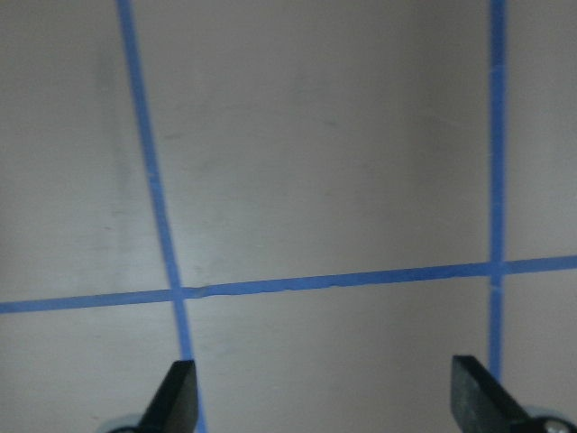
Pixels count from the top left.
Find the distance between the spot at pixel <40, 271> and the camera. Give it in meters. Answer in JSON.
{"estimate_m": 0.336}
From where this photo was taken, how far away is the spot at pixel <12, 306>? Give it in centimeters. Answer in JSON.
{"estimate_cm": 34.6}
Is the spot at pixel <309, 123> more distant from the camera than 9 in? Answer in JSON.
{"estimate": true}
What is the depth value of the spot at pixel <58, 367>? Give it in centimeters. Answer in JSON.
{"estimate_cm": 35.7}
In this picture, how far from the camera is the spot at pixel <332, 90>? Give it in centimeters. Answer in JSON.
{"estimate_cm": 28.2}
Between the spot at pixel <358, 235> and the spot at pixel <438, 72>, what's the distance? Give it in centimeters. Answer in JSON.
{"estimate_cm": 12.2}
